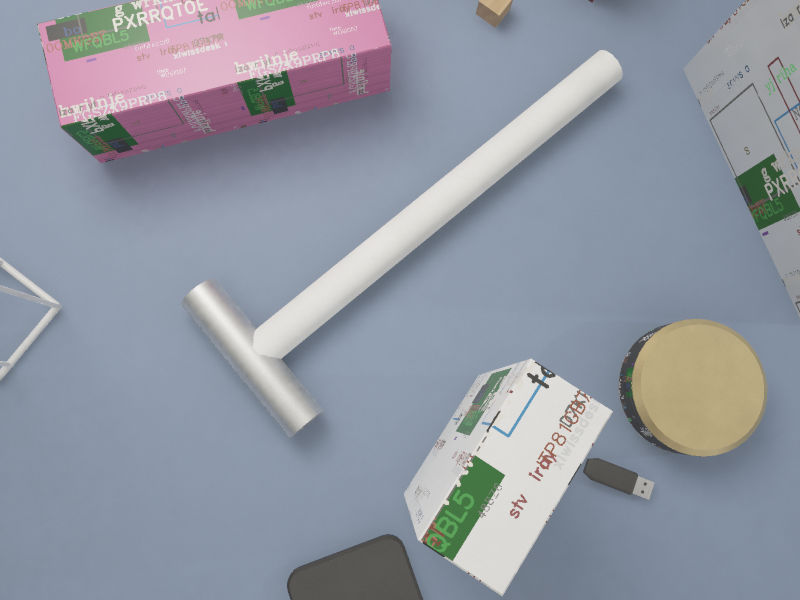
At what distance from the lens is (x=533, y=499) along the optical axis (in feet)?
1.054

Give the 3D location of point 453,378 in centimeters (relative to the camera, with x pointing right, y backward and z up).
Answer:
(3.5, -50.1, -5.2)

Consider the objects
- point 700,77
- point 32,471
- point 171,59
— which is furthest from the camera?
point 700,77

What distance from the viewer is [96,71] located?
45.2cm

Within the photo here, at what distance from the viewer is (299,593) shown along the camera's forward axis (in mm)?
471

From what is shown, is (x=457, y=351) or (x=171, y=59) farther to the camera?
(x=457, y=351)

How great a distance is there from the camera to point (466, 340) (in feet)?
1.655

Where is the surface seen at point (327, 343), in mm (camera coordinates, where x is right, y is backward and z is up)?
(-48, -502, -29)

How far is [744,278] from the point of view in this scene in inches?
20.31

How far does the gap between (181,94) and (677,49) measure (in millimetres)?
341

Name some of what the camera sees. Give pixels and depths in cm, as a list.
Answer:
- box [207,67]: 45.5 cm
- hammer [381,251]: 48.5 cm

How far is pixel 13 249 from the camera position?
1.654ft

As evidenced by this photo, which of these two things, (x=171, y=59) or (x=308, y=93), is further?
(x=308, y=93)

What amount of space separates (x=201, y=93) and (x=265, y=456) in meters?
0.229

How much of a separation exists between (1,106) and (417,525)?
40.2 cm

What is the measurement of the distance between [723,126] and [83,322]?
44.5 cm

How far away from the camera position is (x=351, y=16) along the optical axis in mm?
462

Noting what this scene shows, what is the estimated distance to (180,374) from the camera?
496mm
